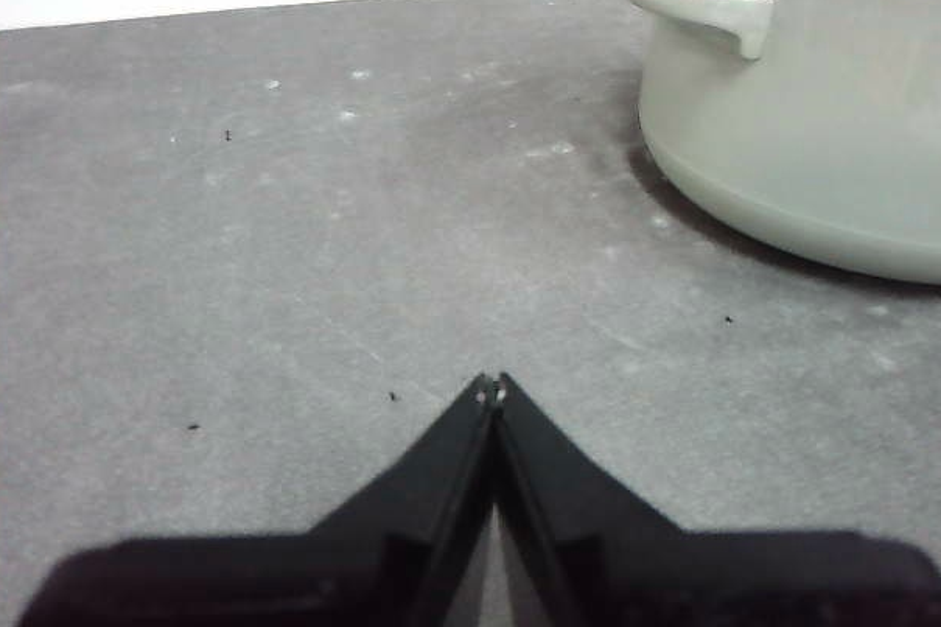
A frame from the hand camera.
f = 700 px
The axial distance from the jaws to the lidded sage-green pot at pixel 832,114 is 6.3in.
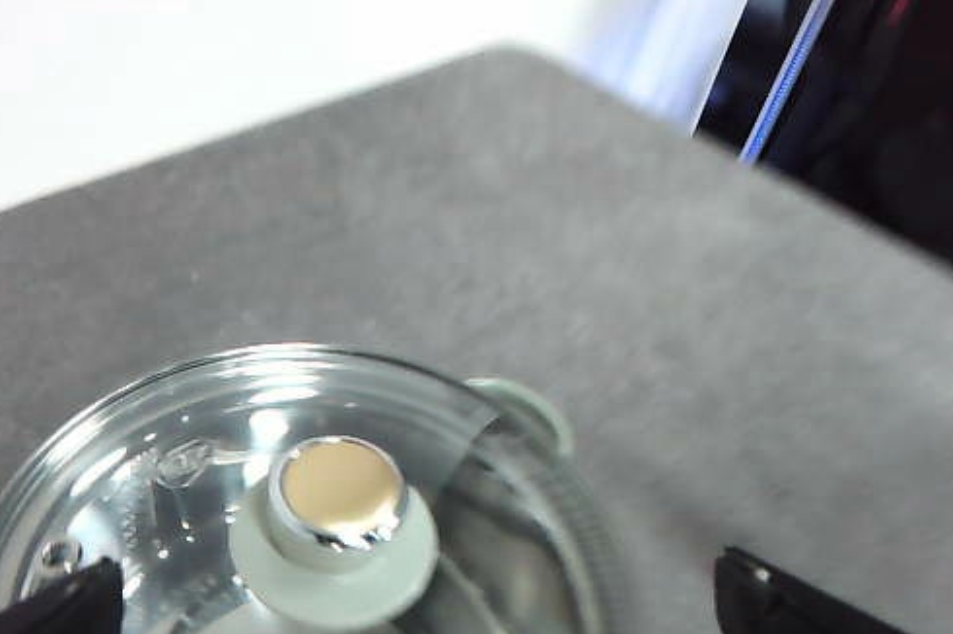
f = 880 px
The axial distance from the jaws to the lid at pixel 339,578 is 5.5in.
